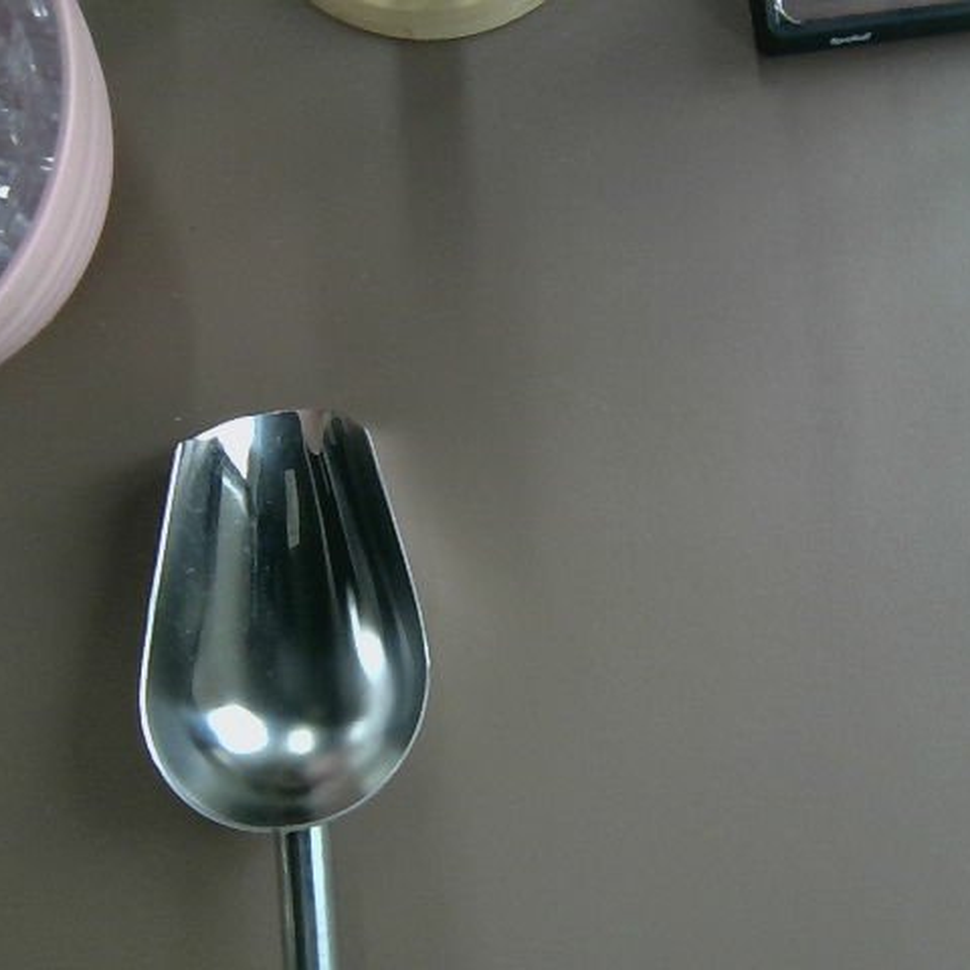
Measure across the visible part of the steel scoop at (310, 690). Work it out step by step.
Actual size ≈ 9.7 cm
Edge pixels: (140, 676), (426, 700)
Size in pixels = √((426 - 140)² + (700 - 676)²) = 287 px
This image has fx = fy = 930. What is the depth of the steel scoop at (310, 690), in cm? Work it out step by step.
Depth = focal length · actual size / size in pixels = 930 · 9.7 / 287 = 31.4 cm
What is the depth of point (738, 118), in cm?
36.1
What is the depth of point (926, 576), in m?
0.360
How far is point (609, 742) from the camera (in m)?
0.355
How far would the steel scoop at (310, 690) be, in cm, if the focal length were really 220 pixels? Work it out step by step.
Depth = focal length · actual size / size in pixels = 220 · 9.7 / 287 = 7.4 cm
